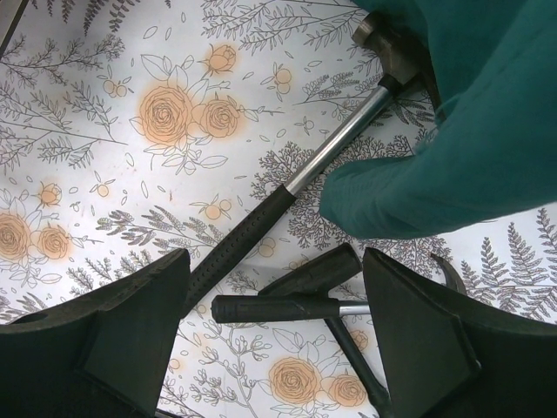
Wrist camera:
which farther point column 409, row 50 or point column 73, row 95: Point column 73, row 95.
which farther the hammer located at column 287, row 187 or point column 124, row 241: Point column 124, row 241.
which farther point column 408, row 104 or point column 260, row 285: Point column 260, row 285.
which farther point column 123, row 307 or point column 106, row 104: Point column 106, row 104.
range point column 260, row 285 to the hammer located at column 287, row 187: 7.7 cm.
